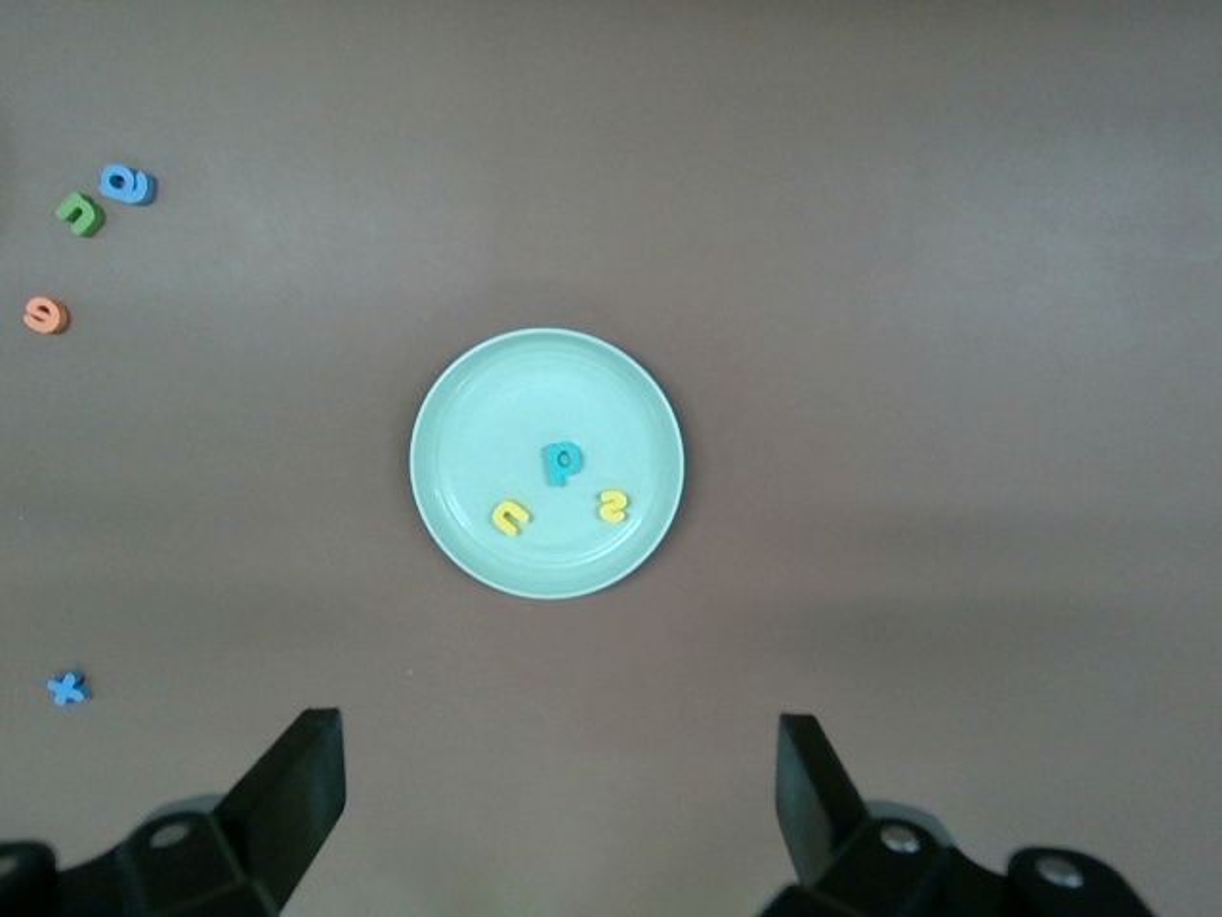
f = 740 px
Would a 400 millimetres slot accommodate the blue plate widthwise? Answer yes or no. Yes
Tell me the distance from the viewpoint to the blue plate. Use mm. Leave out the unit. 554
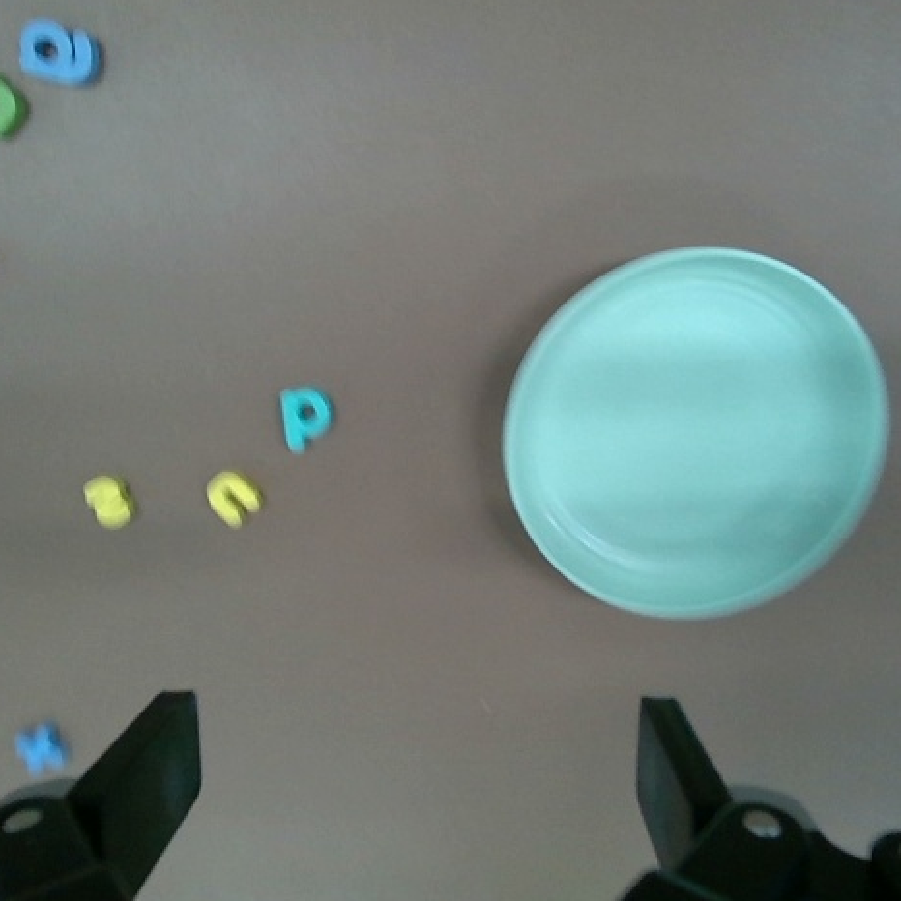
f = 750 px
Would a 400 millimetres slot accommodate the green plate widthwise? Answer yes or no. Yes
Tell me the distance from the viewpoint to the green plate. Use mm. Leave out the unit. 405
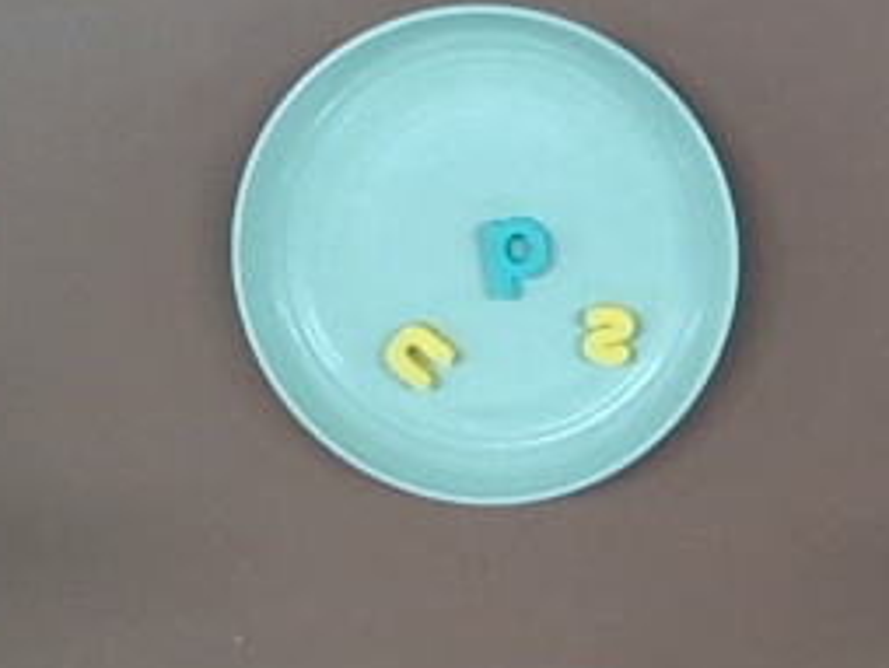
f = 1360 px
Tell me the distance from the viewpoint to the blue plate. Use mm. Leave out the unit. 545
